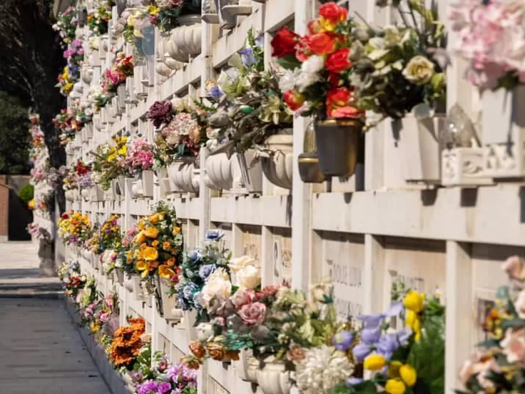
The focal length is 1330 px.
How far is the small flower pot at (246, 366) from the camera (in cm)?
669.9
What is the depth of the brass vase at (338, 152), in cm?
474.2
